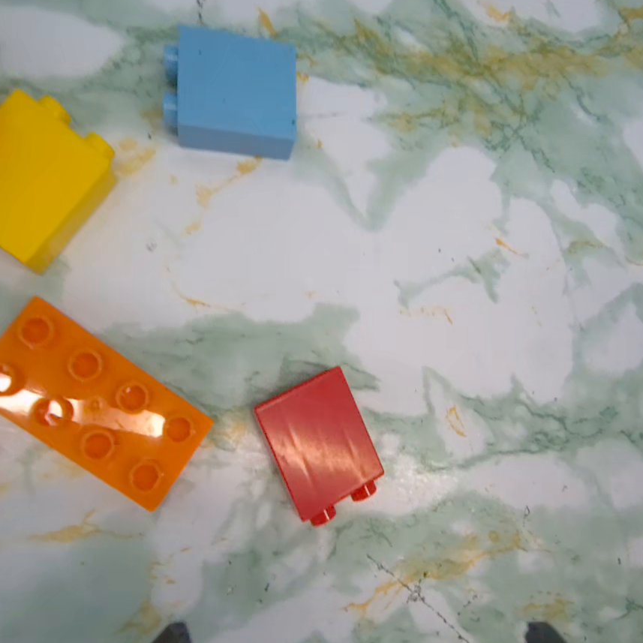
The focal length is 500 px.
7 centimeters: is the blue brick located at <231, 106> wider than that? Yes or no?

No

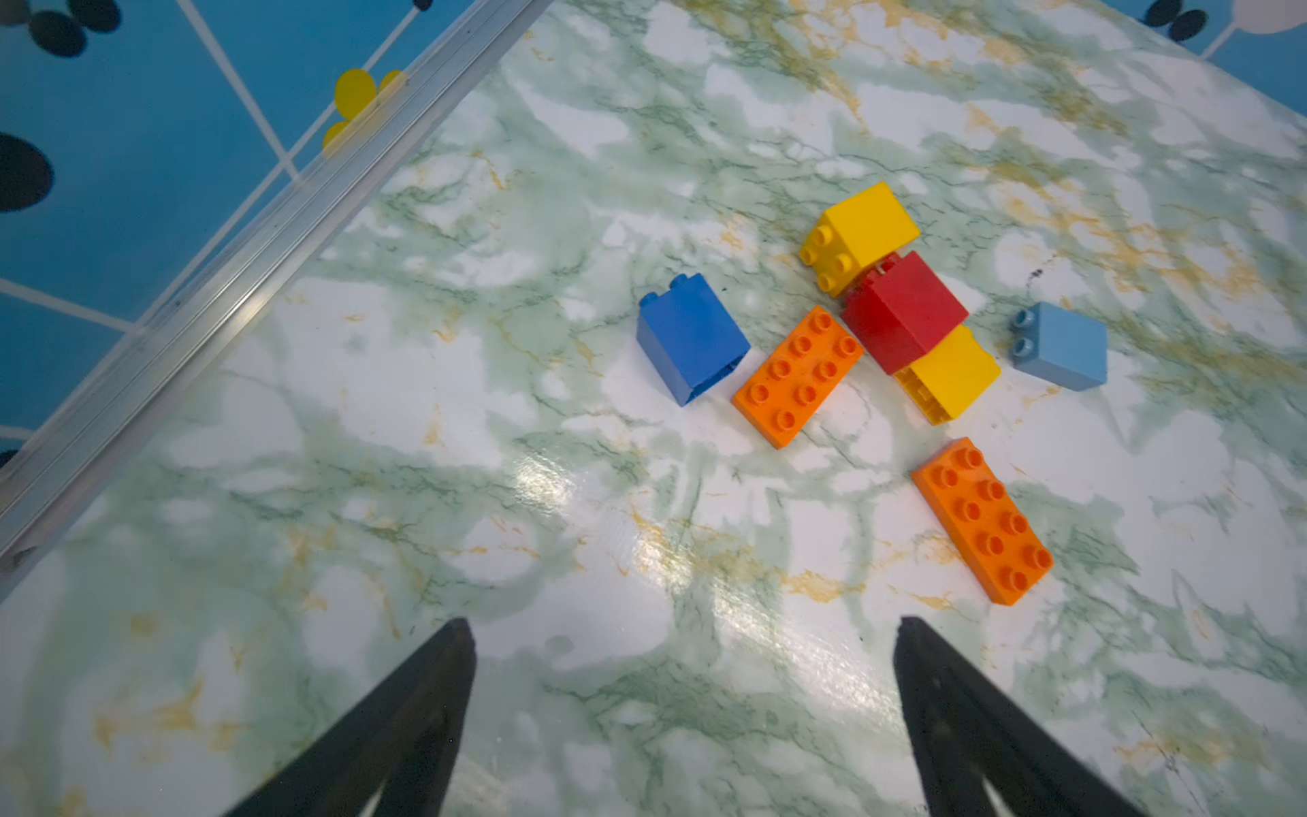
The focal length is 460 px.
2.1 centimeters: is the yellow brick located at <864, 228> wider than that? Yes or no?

Yes

